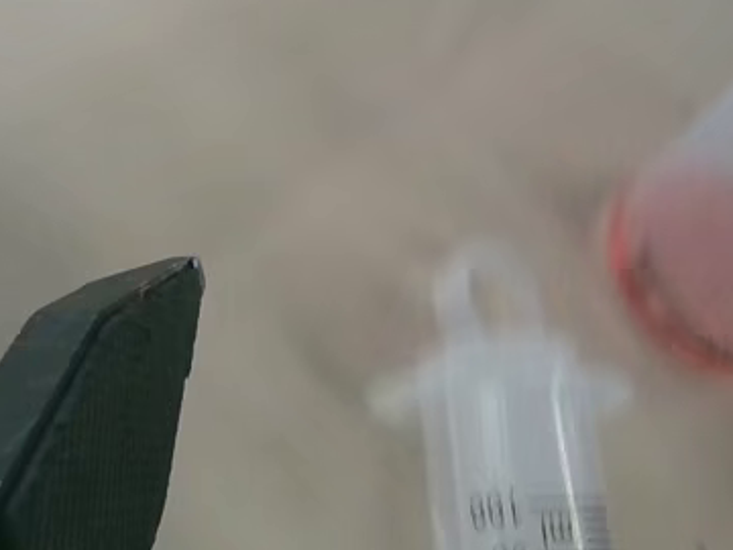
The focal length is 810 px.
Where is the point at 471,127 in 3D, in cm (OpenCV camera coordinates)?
(2.7, -3.7, 20.2)

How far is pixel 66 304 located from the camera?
0.271ft

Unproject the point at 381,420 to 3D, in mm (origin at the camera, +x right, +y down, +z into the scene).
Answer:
(3, 28, 158)

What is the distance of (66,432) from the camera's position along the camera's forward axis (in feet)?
0.214

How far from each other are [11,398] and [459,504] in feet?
0.302

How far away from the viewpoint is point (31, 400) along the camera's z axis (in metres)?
0.066

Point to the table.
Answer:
(5, 13)

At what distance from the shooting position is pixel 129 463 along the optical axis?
7.6 cm

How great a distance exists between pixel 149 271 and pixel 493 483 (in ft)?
0.253

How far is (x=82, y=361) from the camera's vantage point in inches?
2.77

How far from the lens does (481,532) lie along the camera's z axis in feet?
0.464

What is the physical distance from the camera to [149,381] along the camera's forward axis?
3.23 inches

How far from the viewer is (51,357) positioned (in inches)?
2.81
